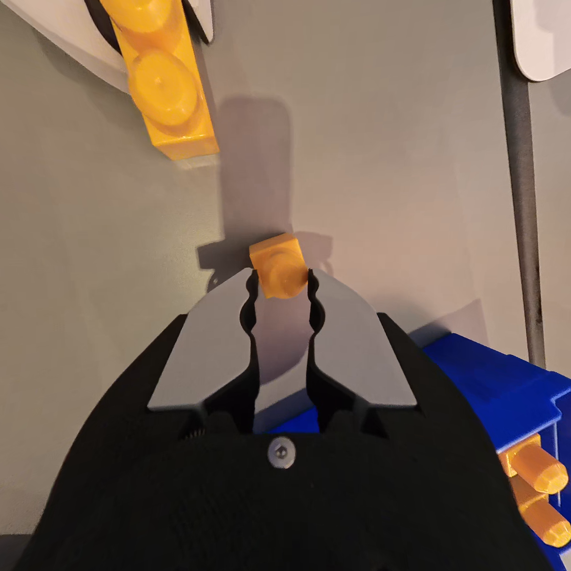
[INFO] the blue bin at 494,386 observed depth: 7 inches
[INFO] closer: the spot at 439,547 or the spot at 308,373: The spot at 439,547
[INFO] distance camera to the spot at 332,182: 7 inches
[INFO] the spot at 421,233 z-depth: 8 inches
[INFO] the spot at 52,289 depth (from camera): 6 inches
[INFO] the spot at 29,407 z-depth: 7 inches
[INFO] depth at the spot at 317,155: 7 inches
